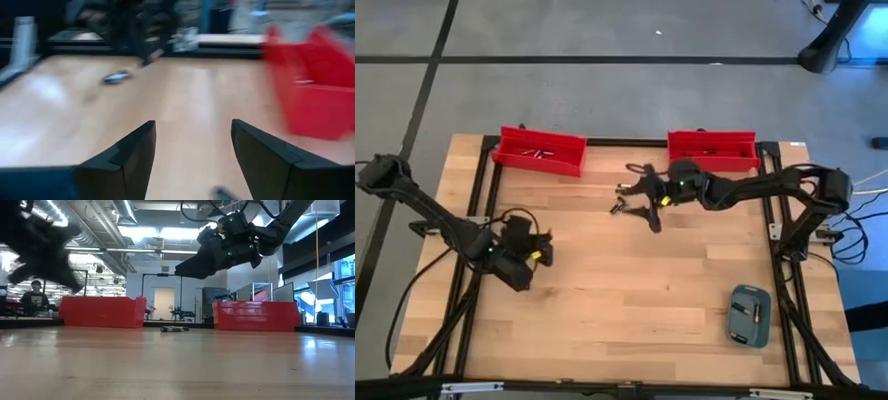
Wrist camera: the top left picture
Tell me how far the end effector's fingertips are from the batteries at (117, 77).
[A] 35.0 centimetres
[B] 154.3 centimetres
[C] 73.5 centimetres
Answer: [A] 35.0 centimetres
